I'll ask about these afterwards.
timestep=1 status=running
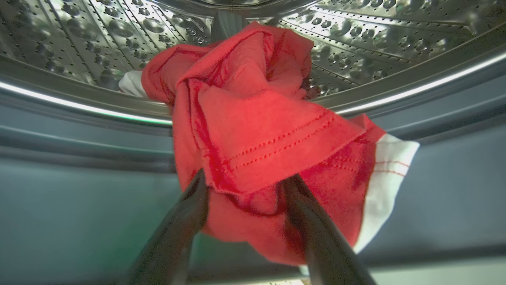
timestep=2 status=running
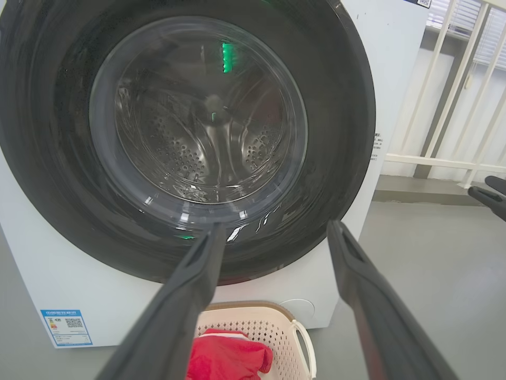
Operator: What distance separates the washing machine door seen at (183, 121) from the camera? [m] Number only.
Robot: 0.411
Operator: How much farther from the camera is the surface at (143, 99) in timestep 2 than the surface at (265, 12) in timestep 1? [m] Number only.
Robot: 0.065
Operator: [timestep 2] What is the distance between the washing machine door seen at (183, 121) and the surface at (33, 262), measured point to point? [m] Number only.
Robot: 0.324
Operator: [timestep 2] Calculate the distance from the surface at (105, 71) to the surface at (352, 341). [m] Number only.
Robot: 0.701
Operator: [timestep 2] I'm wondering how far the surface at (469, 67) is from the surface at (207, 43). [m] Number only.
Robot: 1.554
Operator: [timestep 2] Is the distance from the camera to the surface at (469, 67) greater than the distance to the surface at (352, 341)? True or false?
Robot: True.
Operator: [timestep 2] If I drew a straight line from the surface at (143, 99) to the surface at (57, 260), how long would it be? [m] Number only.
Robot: 0.289
